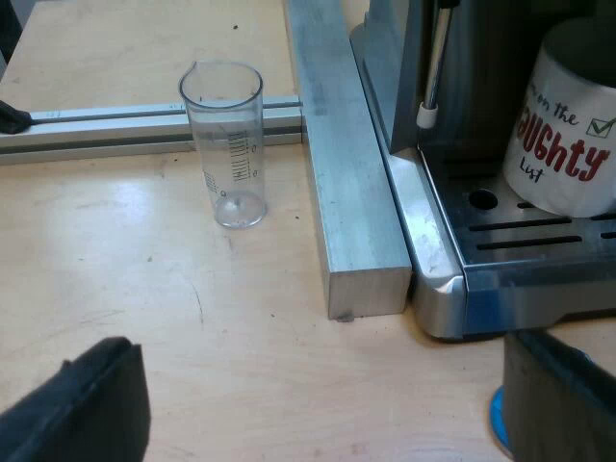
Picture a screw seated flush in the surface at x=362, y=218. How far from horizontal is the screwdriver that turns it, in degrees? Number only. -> 90
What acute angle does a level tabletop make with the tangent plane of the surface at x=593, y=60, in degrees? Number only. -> 5
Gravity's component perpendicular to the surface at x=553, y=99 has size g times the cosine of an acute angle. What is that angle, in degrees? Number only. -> 89
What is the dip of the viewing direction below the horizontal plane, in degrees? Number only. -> 48
